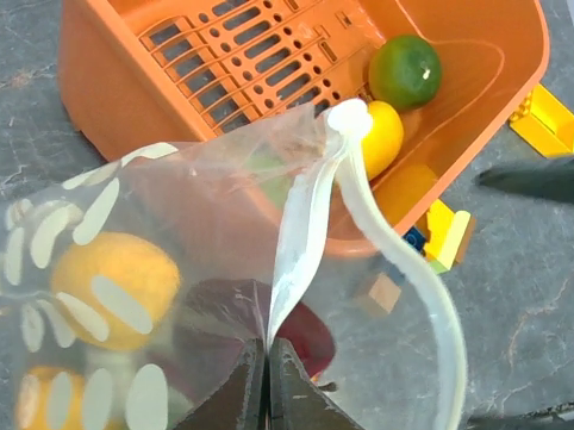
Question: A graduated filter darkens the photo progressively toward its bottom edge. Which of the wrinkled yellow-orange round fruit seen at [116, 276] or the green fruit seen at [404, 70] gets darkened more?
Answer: The wrinkled yellow-orange round fruit

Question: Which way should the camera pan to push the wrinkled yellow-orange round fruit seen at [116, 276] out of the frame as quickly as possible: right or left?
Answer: Right

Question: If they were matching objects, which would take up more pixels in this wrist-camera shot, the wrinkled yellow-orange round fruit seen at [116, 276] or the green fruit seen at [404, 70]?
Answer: The wrinkled yellow-orange round fruit

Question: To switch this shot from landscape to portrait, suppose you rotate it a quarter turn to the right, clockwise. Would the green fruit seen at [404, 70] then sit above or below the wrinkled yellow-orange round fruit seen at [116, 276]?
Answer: Below

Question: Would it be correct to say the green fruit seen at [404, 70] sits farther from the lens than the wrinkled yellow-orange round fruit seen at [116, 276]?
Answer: Yes

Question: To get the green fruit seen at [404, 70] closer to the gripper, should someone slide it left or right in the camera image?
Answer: Left

